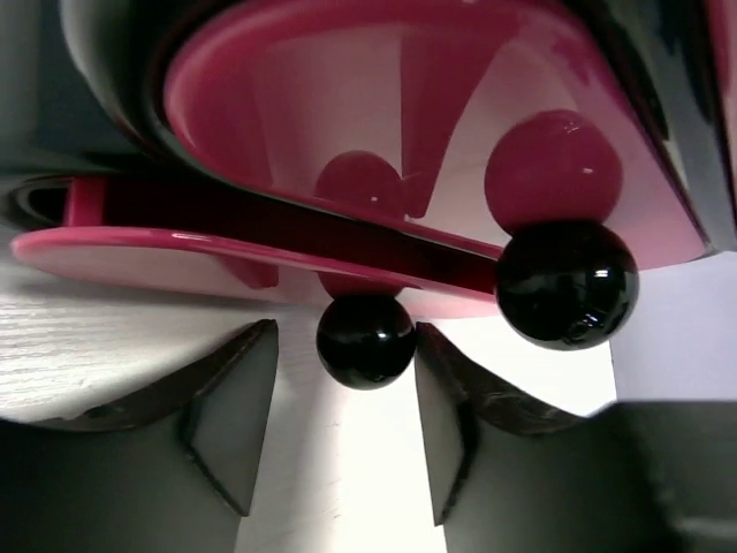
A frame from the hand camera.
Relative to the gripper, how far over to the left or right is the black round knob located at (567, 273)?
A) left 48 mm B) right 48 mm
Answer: B
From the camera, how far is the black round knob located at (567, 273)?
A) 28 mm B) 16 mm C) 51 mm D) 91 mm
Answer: D
